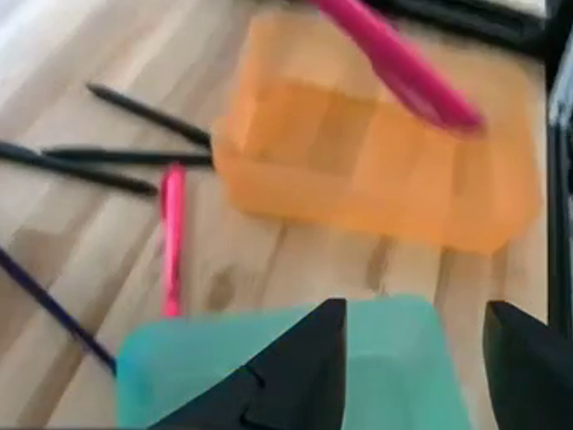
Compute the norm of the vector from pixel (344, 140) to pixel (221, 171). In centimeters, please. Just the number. 14.4
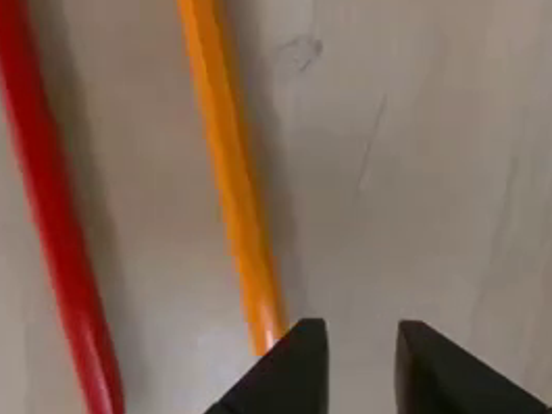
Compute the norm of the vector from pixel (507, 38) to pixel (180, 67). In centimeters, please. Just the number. 6.4
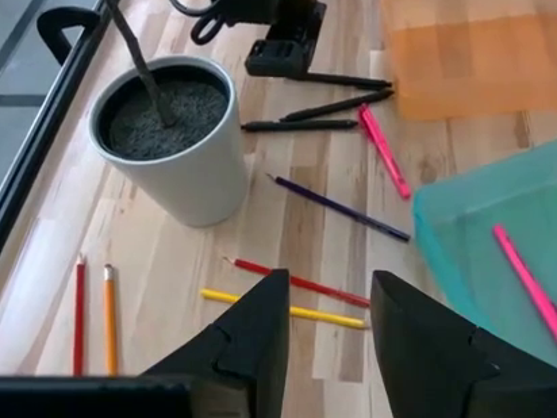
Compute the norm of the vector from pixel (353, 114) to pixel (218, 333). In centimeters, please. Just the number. 49.5
